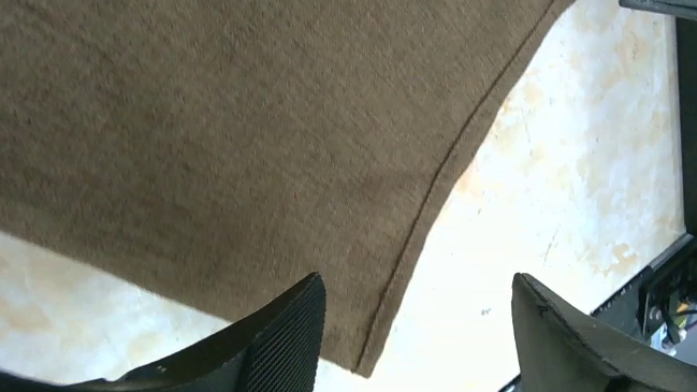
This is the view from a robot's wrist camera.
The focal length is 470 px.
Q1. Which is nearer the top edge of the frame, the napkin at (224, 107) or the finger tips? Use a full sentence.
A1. The napkin at (224, 107) is nearer the top of the frame than the finger tips.

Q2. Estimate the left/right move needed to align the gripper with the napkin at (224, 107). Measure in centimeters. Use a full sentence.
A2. Taken left-right from the claw, the napkin at (224, 107) is located 6.5 centimeters left.

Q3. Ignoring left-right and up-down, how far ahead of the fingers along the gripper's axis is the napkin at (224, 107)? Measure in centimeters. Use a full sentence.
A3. Along the tool axis, the napkin at (224, 107) sits beyond the tool tip by 4.9 centimeters.

